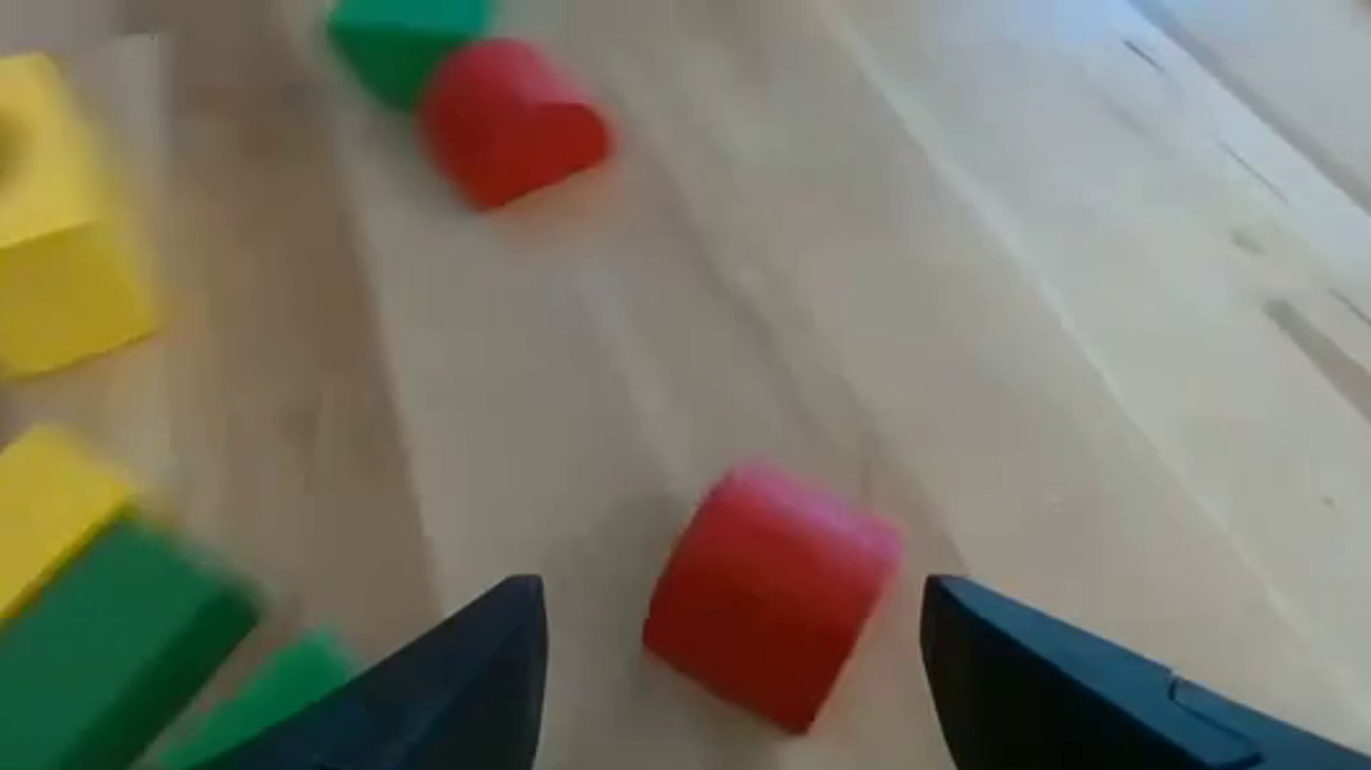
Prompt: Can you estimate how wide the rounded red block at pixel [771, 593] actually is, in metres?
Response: about 0.030 m

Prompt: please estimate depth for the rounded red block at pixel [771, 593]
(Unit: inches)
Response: about 4.8 in

